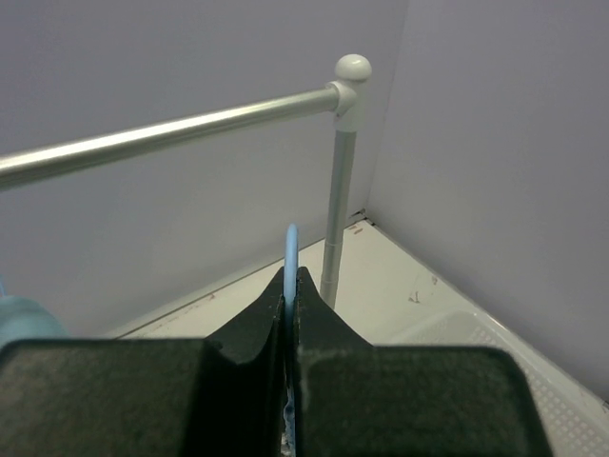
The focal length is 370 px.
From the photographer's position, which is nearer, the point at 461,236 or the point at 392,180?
the point at 461,236

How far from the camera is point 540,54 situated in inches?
22.89

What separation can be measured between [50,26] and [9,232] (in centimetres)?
27.5

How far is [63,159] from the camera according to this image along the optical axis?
0.683 ft

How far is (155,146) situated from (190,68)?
34.1cm

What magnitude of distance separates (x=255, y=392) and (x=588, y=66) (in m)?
0.693

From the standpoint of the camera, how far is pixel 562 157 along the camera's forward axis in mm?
609

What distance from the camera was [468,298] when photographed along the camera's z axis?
852 mm

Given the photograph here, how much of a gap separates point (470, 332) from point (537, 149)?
34.2 cm

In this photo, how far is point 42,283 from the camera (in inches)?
22.31

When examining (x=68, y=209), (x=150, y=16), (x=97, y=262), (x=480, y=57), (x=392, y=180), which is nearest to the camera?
(x=150, y=16)

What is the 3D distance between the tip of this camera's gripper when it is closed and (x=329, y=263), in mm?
319

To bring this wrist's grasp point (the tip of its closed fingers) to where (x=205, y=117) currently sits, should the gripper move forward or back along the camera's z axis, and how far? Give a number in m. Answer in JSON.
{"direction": "forward", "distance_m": 0.106}

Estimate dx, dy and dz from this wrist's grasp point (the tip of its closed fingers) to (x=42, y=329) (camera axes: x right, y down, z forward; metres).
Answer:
(-0.247, 0.069, 0.200)

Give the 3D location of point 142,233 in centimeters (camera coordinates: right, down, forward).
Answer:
(-28.7, 0.4, 62.9)

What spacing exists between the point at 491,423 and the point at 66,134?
22.33 inches

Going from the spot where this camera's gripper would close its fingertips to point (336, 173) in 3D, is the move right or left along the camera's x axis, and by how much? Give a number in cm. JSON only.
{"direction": "right", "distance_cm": 3.4}

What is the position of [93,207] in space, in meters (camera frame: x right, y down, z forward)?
(-0.324, -0.037, 0.550)

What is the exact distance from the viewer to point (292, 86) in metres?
0.649

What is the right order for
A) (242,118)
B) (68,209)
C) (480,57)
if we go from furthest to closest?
(480,57), (68,209), (242,118)

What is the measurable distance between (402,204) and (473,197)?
194 mm

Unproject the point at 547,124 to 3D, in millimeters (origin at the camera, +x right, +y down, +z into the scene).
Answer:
(394, -178, 610)

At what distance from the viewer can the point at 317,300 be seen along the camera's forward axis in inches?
4.23

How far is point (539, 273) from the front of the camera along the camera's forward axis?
2.333 ft

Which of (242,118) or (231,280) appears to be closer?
(242,118)

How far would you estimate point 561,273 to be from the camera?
2.222 ft

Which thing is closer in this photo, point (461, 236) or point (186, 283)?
point (186, 283)
